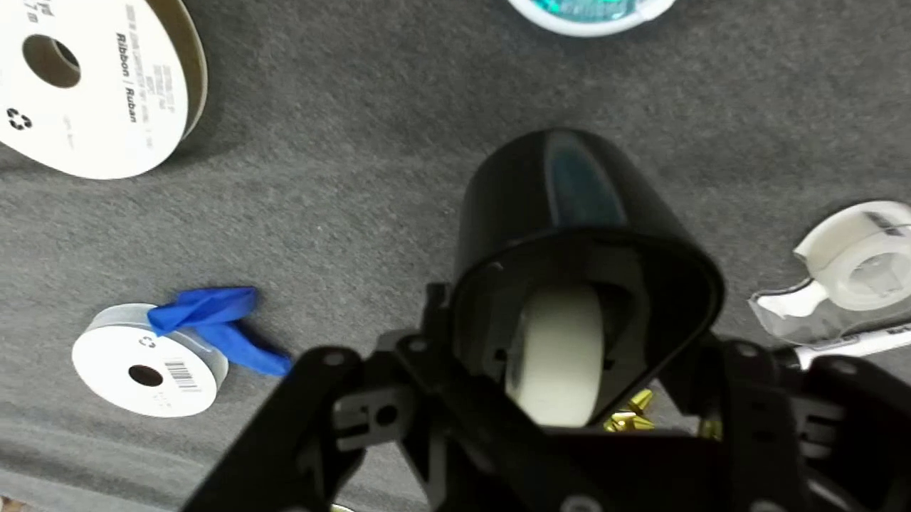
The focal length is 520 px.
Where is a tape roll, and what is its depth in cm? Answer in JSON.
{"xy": [153, 374], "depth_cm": 31.4}
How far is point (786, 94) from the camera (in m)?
0.216
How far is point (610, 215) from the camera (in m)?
0.123
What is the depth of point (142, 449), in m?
0.396
